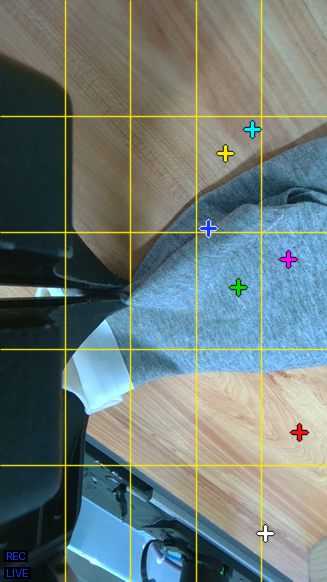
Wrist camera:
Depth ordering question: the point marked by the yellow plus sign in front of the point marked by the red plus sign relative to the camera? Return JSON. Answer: {"result": true}
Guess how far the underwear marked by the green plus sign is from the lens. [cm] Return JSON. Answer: {"result_cm": 12}
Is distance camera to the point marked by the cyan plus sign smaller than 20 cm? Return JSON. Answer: {"result": true}
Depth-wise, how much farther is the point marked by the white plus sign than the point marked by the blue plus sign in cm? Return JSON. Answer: {"result_cm": 19}
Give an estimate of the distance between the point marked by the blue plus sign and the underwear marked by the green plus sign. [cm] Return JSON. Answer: {"result_cm": 3}
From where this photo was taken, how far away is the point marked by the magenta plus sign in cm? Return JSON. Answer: {"result_cm": 11}
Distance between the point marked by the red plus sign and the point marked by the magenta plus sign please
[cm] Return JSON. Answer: {"result_cm": 13}
